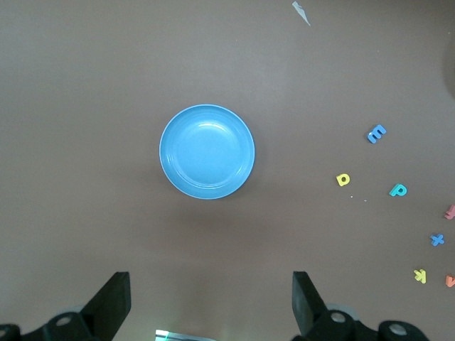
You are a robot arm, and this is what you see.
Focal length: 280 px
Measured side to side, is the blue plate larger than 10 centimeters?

Yes

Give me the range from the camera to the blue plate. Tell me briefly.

The scene depth at the blue plate is 58.2 centimeters.

